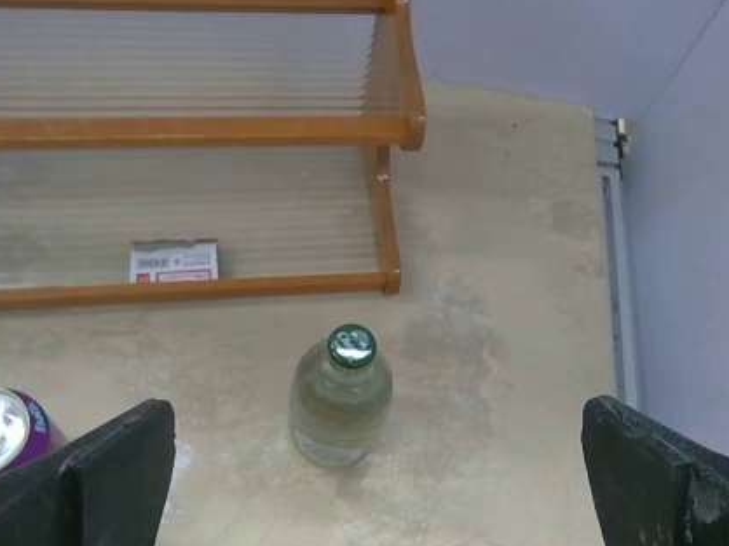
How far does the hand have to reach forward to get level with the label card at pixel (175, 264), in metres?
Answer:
0.310 metres
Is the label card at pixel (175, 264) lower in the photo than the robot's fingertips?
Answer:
no
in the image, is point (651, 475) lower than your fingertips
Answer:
yes
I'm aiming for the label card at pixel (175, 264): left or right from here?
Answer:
left
